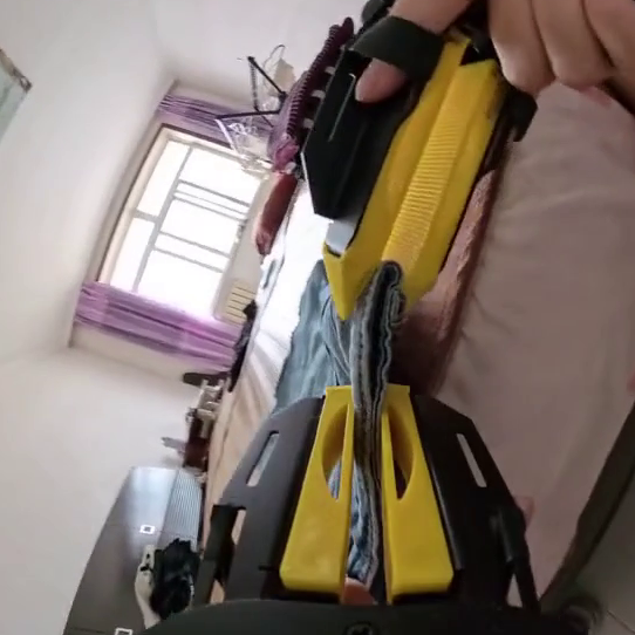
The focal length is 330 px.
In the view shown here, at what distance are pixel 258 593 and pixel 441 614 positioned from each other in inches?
1.44

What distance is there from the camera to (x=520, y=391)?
18.9 cm

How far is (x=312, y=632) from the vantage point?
0.125ft

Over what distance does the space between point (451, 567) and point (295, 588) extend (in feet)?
0.113

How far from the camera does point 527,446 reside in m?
0.170

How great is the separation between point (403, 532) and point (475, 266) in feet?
0.859

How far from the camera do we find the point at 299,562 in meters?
0.058

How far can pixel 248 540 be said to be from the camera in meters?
0.063

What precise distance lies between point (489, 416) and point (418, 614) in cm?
19.7

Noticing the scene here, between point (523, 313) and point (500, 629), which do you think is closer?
point (500, 629)

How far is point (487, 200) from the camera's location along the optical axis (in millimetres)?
279

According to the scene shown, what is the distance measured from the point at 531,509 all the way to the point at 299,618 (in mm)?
192

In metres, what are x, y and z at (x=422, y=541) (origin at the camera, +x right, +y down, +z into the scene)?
(0.023, 0.049, 0.059)

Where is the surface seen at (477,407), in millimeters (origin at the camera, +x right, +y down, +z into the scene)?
(118, 63, 218)

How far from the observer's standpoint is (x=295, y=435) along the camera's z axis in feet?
0.309

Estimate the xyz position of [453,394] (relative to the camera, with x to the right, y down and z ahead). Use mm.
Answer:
(110, 59, 245)

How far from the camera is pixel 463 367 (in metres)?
0.247

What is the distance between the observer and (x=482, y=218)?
0.918ft

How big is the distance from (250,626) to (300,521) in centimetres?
3.0
